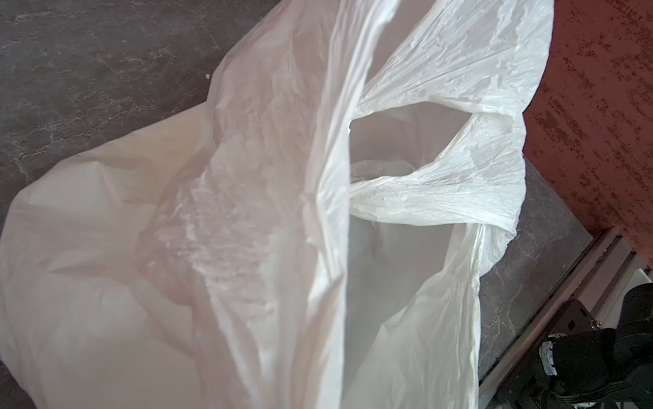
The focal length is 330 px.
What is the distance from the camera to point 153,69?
36.3 centimetres

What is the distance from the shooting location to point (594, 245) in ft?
1.878

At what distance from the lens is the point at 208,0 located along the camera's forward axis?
0.454m

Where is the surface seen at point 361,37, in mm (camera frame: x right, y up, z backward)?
(7, 36, -79)

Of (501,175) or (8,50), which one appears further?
(8,50)

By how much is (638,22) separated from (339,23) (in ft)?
2.095

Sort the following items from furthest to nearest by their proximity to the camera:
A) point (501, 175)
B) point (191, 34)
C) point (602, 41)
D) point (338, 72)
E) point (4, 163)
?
1. point (602, 41)
2. point (191, 34)
3. point (4, 163)
4. point (501, 175)
5. point (338, 72)

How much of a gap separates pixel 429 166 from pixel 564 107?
1.981 feet

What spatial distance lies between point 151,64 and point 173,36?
0.185 feet

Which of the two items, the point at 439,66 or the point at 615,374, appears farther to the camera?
the point at 615,374

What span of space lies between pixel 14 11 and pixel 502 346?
0.635m

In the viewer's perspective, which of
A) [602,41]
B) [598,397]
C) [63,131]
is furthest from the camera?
[602,41]

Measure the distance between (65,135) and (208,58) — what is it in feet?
0.615

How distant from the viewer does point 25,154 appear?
26.5 cm

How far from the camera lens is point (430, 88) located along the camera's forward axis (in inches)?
4.59

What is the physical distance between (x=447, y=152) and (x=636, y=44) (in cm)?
58.0

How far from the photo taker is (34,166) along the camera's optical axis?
264mm

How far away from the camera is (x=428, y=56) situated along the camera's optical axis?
0.362 feet

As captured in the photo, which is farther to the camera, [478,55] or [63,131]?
[63,131]

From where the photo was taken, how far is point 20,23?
0.318 metres

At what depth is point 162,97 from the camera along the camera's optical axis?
1.152 ft

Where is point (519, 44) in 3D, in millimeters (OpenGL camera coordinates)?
(66, 52, -126)

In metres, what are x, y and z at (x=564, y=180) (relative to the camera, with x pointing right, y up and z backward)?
(0.414, 0.039, -0.639)
